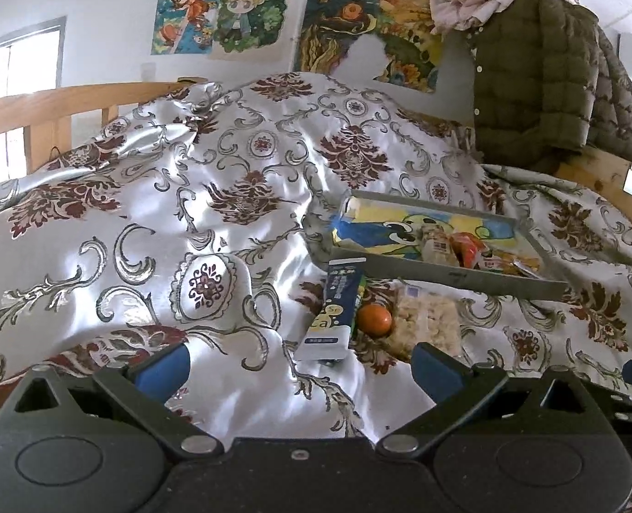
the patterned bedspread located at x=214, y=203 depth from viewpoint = 519 mm
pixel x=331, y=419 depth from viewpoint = 215 mm
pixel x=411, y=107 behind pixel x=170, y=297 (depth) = 881 mm
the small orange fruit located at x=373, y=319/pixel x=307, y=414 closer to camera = Pixel x=307, y=414
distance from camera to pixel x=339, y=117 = 773 mm
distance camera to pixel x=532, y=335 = 329 mm
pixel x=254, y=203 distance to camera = 547 mm
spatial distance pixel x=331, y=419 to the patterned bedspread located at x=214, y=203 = 399 mm
